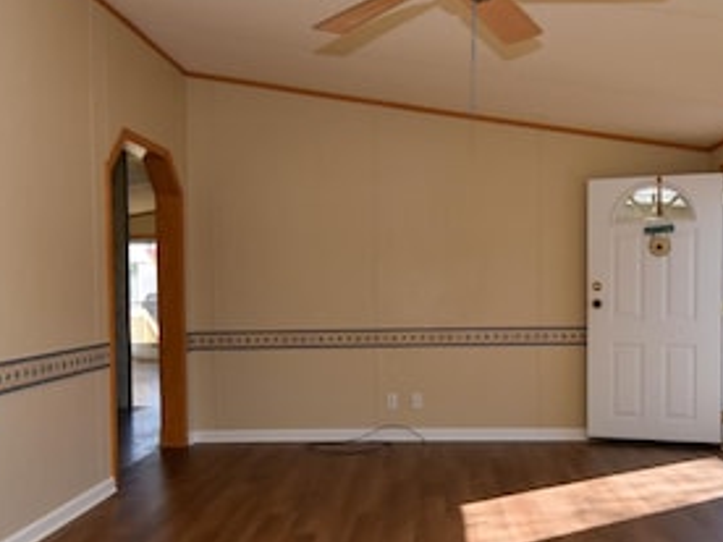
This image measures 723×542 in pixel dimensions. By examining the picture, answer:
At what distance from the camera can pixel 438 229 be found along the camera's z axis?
5797 millimetres

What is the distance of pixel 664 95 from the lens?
4.47 m

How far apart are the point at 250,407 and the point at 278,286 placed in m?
0.95

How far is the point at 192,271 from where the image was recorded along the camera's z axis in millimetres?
5838

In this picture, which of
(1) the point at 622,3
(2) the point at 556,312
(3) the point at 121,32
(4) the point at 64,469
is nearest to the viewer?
(1) the point at 622,3

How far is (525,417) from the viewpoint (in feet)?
18.7

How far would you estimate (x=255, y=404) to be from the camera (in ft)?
19.1

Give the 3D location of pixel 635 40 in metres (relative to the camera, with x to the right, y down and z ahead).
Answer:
(1.33, -1.11, 3.66)

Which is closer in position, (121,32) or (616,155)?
(121,32)

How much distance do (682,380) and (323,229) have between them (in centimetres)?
286

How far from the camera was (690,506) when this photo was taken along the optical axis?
3.83 m

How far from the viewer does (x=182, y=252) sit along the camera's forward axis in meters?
5.73

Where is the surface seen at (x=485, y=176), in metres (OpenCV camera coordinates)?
(0.96, -0.70, 5.78)

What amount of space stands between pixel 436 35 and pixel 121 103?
74.8 inches

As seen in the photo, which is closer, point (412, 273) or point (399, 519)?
point (399, 519)

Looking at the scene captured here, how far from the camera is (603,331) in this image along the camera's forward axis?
5472 mm

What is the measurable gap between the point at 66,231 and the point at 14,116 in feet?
2.15

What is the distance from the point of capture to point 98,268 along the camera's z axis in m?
4.27

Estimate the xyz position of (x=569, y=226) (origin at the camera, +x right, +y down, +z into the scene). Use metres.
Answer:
(1.61, -0.33, 5.76)

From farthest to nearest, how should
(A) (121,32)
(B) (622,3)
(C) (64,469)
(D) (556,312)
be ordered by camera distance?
(D) (556,312) > (A) (121,32) > (C) (64,469) > (B) (622,3)

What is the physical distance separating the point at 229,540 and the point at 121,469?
1730 millimetres

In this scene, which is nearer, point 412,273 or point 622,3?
point 622,3

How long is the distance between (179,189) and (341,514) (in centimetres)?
282
